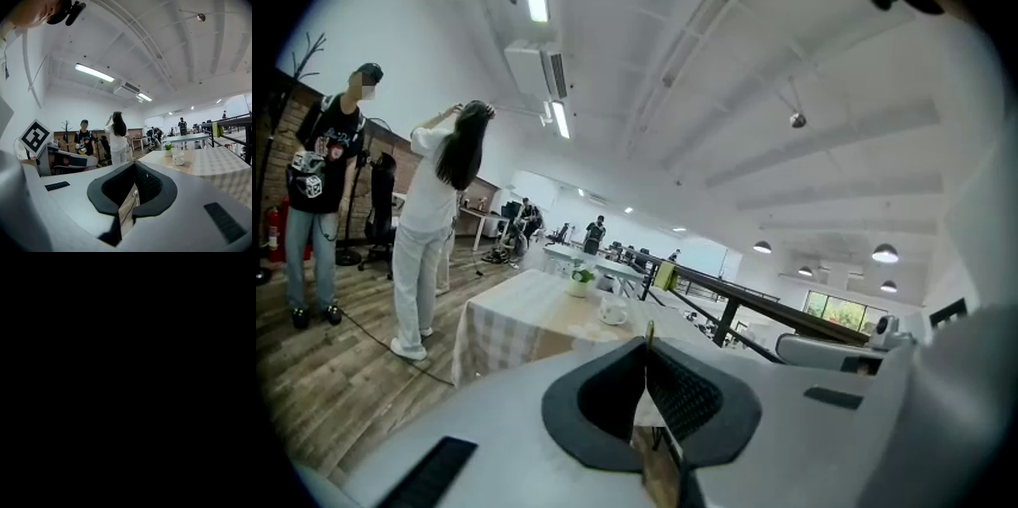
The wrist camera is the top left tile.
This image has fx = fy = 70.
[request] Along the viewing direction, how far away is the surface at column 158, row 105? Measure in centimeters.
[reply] 461.6 cm
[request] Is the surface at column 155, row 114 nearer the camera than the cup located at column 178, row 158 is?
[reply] nope
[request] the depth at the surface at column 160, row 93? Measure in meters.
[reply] 4.223 m
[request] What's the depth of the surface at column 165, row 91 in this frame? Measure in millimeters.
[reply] 4021 mm
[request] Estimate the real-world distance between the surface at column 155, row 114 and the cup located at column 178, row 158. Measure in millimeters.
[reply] 4786 mm
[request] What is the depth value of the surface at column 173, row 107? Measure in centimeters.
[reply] 396.7 cm
